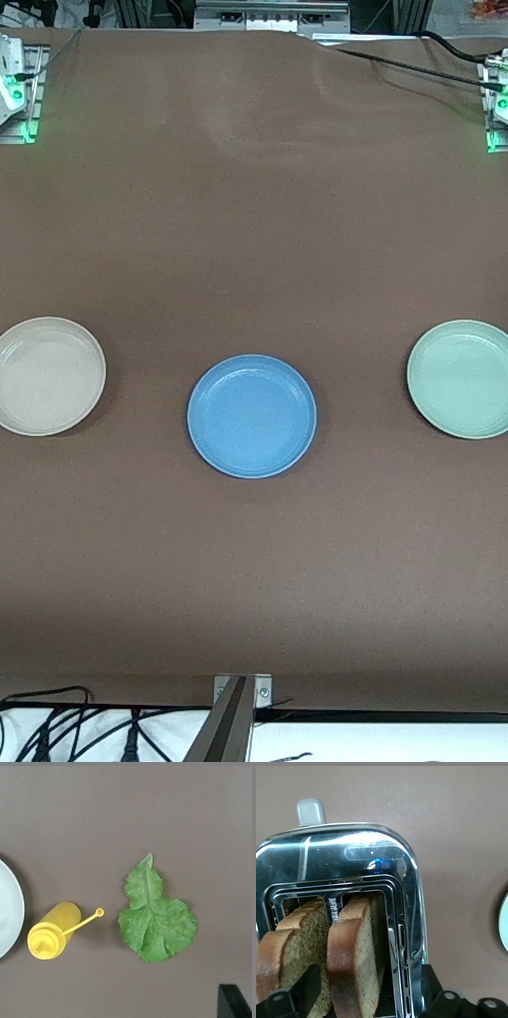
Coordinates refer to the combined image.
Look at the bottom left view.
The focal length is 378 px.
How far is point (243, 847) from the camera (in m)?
0.597
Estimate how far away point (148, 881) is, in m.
0.588
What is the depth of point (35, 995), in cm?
61.9
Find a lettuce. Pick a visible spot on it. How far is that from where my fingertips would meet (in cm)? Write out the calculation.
Where the fingertips would meet: at (110, 993), depth ≈ 16.4 cm
Lettuce: at (158, 918), depth ≈ 59.2 cm
Ahead = object depth - fingertip depth = 59.2 - 16.4 = 42.8 cm
Right of the fingertips ≈ 4.8 cm
Down from the fingertips ≈ 3.8 cm
Distance = sqrt(ahead^2 + right^2 + down^2) = sqrt(42.8^2 + 4.8^2 + 3.8^2) = 43.2 cm
